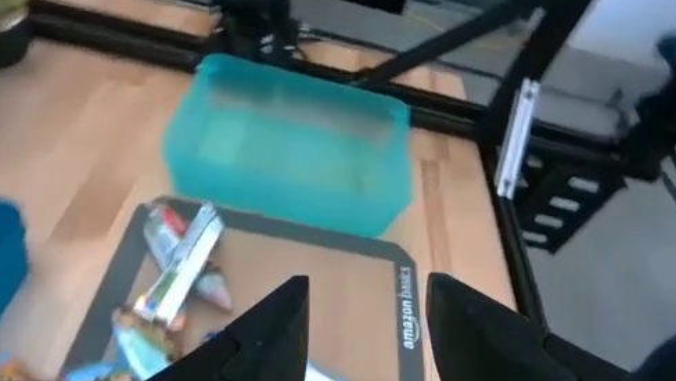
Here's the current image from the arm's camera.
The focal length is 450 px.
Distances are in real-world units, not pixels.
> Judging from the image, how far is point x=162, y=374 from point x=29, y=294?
38.1 cm
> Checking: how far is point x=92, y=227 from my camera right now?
41.3 cm
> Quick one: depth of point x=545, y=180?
71.3 cm
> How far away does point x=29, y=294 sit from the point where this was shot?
35.4 cm
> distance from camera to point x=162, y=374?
5.9 cm
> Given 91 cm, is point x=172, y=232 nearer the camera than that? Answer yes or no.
Yes
